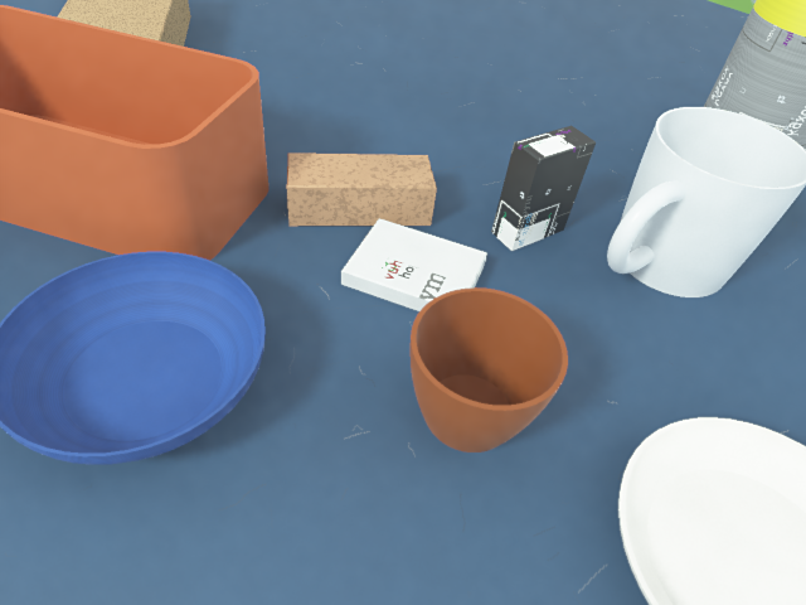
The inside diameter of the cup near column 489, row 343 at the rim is 6 centimeters.
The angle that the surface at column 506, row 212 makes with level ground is 90°.
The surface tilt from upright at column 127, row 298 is 49°.
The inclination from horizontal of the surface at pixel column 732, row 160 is 87°.
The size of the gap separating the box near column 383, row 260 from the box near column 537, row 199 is 2 centimeters.
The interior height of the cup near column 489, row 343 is 4 centimeters.
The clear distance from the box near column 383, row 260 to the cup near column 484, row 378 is 3 centimeters.
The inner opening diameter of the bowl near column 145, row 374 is 10 centimeters.
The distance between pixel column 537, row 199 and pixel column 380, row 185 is 8 centimeters.
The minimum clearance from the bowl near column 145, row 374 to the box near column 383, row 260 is 5 centimeters.
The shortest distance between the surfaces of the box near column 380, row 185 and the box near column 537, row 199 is 4 centimeters.
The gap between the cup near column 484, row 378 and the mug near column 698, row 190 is 7 centimeters.
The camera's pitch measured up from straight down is 44°.
